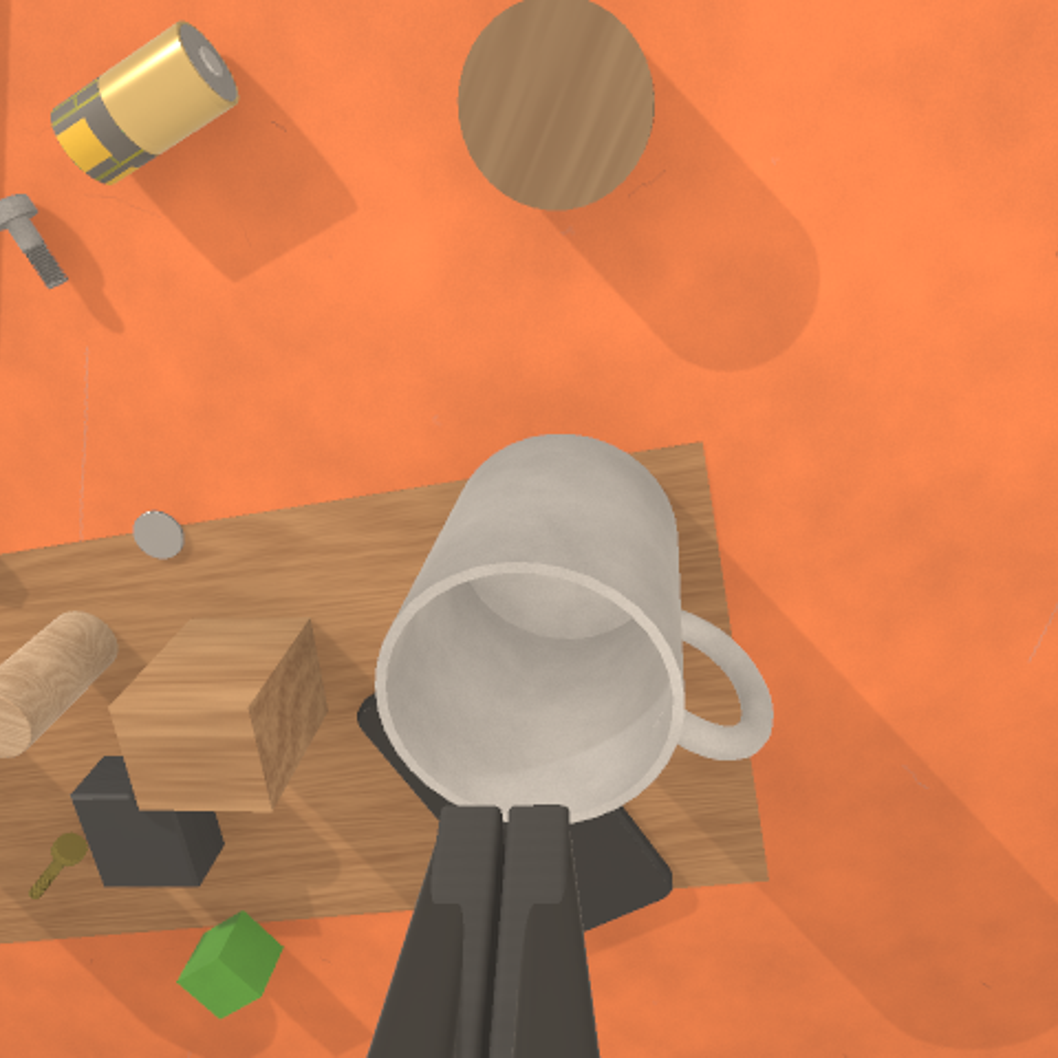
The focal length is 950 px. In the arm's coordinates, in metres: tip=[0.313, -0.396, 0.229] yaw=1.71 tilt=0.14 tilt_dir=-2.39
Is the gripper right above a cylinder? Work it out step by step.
Cylinder: at (556, 102)
Going straight down, the gripper lands at: (602, 393)
Offset right in the image ≈ -0.011 m
Offset up in the image ≈ 0.092 m
Image right, in the arm's axes = (cos(yaw), sin(yaw)) = (cos(1.71), sin(1.71)) = (-0.139, 0.990)
Image up, in the arm's axes = (-sin(yaw), cos(yaw)) = (-0.990, -0.139)
Move = offset right × image right + offset up × image up = -0.011 × (-0.139, 0.990) + 0.092 × (-0.990, -0.139) = (-0.090, -0.024) m
New position = tip + move = (0.313, -0.396) + (-0.090, -0.024) = (0.223, -0.420) m
Length of the move = √((-0.090)² + (-0.024)²) = 0.093 m
Lined up (within 0.02 m)? 0.093 ≥ 0.02, so no
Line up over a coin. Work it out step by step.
Coin: at (157, 534)
Going straight down, the gripper lands at: (602, 393)
Offset right in the image ≈ -0.170 m
Offset up in the image ≈ -0.056 m
Image right, in the arm's axes = (cos(yaw), sin(yaw)) = (cos(1.71), sin(1.71)) = (-0.139, 0.990)
Image up, in the arm's axes = (-sin(yaw), cos(yaw)) = (-0.990, -0.139)
Move = offset right × image right + offset up × image up = -0.170 × (-0.139, 0.990) + (-0.056) × (-0.990, -0.139) = (0.079, -0.161) m
New position = tip + move = (0.313, -0.396) + (0.079, -0.161) = (0.392, -0.557) m
Length of the move = √(0.079² + (-0.161)²) = 0.179 m
Lined up before the move (within 0.02 m)? 0.179 ≥ 0.02, so no
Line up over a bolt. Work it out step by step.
Bolt: at (25, 234)
Going straight down, the gripper lands at: (602, 393)
Offset right in the image ≈ -0.191 m
Offset up in the image ≈ 0.055 m
Image right, in the arm's axes = (cos(yaw), sin(yaw)) = (cos(1.71), sin(1.71)) = (-0.139, 0.990)
Image up, in the arm's axes = (-sin(yaw), cos(yaw)) = (-0.990, -0.139)
Move = offset right × image right + offset up × image up = -0.191 × (-0.139, 0.990) + 0.055 × (-0.990, -0.139) = (-0.028, -0.197) m
New position = tip + move = (0.313, -0.396) + (-0.028, -0.197) = (0.285, -0.593) m
Length of the move = √((-0.028)² + (-0.197)²) = 0.199 m
Lined up before the move (within 0.02 m)? 0.199 ≥ 0.02, so no
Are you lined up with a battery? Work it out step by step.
Battery: at (144, 104)
Going straight down, the gripper lands at: (602, 393)
Offset right in the image ≈ -0.134 m
Offset up in the image ≈ 0.094 m
Image right, in the arm's axes = (cos(yaw), sin(yaw)) = (cos(1.71), sin(1.71)) = (-0.139, 0.990)
Image up, in the arm's axes = (-sin(yaw), cos(yaw)) = (-0.990, -0.139)
Move = offset right × image right + offset up × image up = -0.134 × (-0.139, 0.990) + 0.094 × (-0.990, -0.139) = (-0.074, -0.146) m
New position = tip + move = (0.313, -0.396) + (-0.074, -0.146) = (0.239, -0.542) m
Length of the move = √((-0.074)² + (-0.146)²) = 0.164 m
Lined up (within 0.02 m)? 0.164 ≥ 0.02, so no
